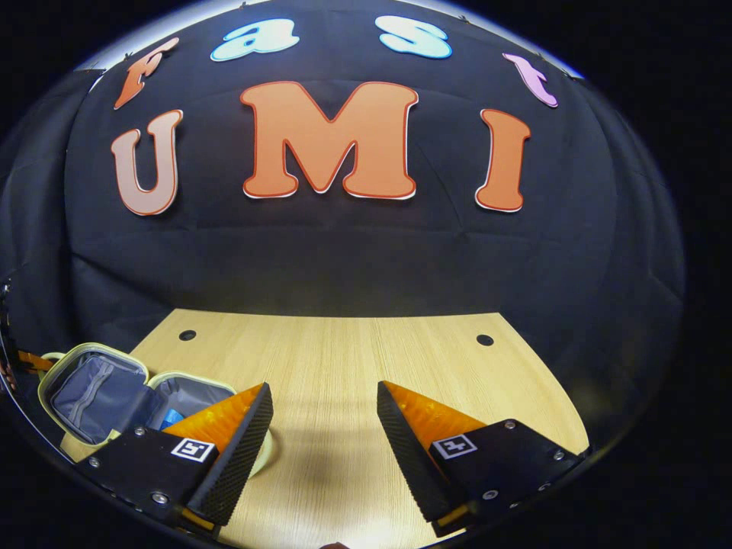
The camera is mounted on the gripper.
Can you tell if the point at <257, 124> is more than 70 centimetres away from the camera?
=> no
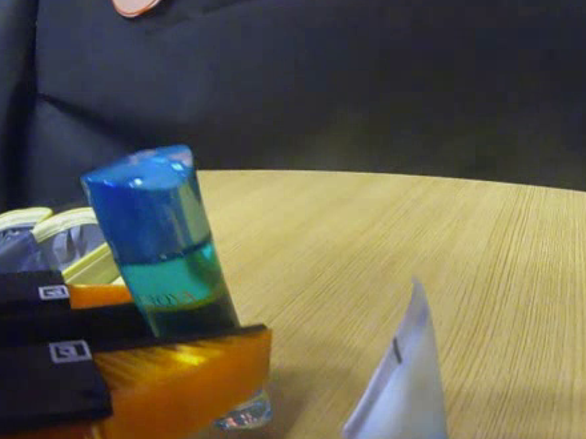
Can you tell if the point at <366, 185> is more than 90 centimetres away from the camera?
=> no
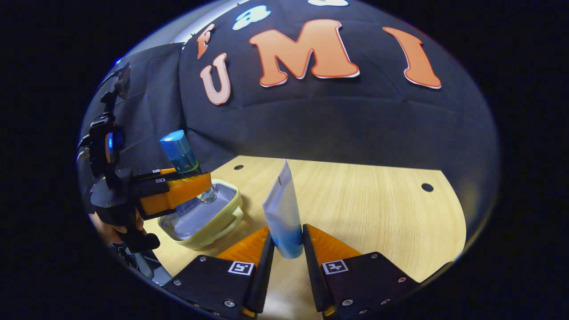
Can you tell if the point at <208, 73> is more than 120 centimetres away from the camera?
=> no
